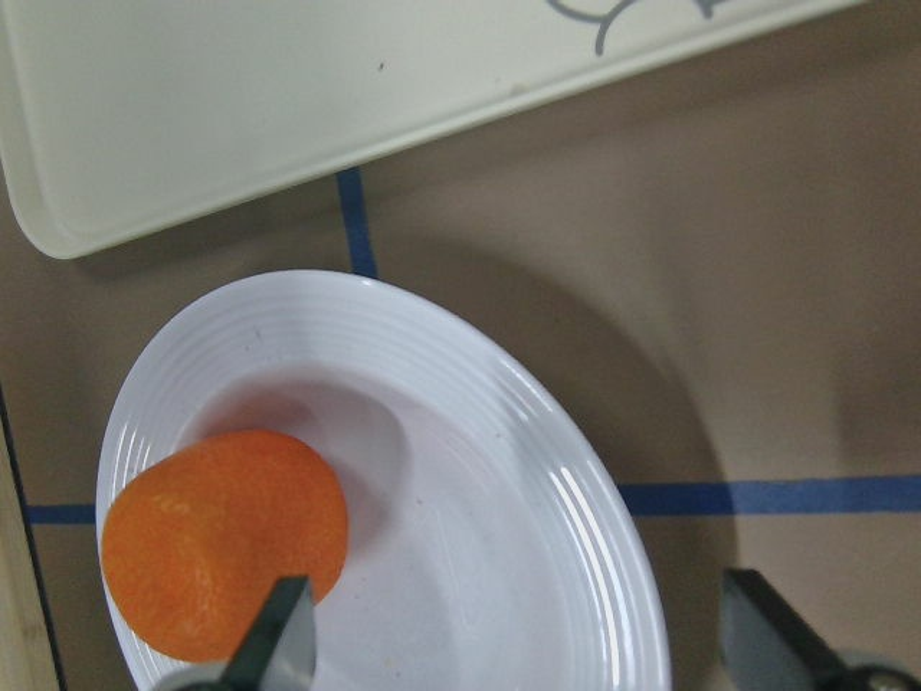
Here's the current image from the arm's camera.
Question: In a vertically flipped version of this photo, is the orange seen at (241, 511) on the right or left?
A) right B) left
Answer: B

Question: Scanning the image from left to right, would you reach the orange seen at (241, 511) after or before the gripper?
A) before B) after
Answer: A

